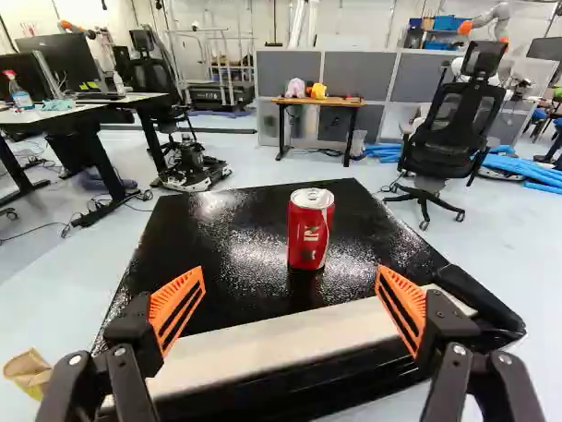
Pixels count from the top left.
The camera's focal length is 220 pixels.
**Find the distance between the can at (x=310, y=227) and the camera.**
26.5cm

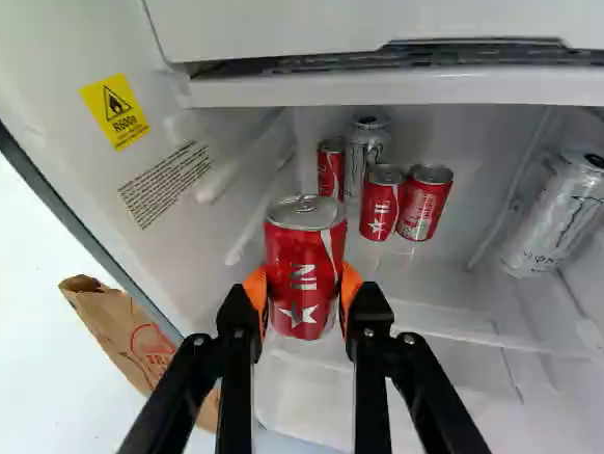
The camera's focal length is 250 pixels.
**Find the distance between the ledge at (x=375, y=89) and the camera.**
13.8cm

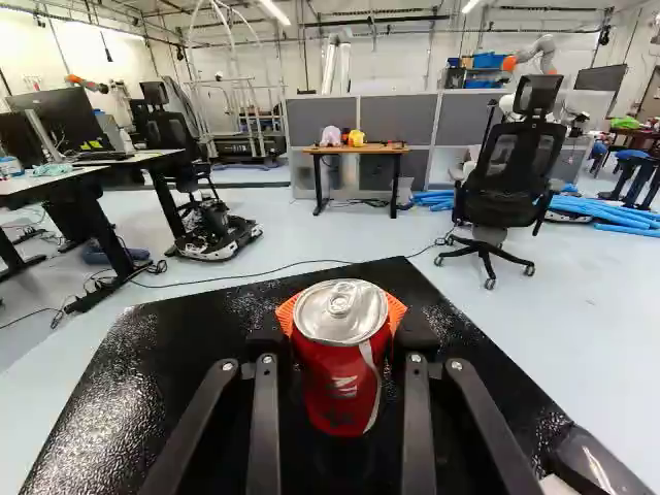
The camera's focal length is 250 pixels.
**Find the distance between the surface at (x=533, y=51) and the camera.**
261.6cm

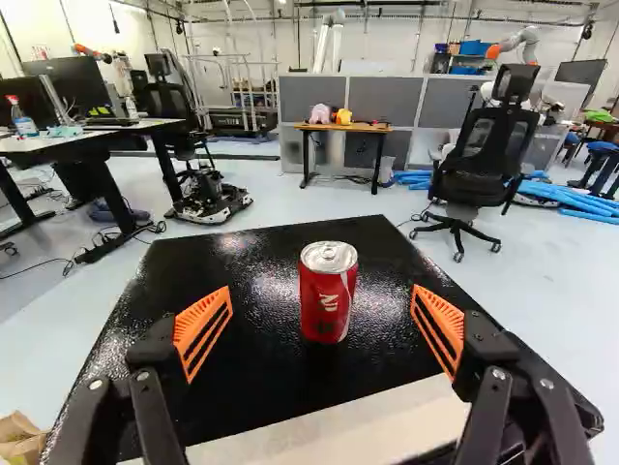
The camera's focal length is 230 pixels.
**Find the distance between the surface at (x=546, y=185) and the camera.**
256.0cm

